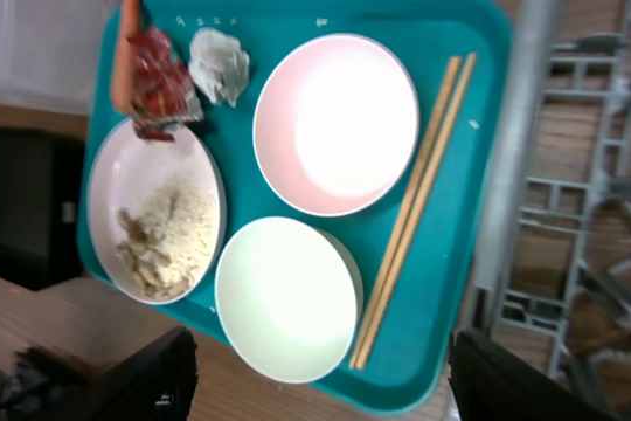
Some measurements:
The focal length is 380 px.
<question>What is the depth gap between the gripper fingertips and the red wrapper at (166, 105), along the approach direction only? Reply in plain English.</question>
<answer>The fingertips would draw level with the red wrapper at (166, 105) after a forward move of 28.3cm.</answer>
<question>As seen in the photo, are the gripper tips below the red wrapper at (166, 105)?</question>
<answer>Yes.</answer>
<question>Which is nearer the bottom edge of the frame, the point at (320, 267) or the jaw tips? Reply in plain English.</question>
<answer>The jaw tips are nearer the bottom of the frame than the point at (320, 267).</answer>
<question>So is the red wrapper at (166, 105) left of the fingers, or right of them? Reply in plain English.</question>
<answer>To reach the red wrapper at (166, 105), the hand has to go left.</answer>
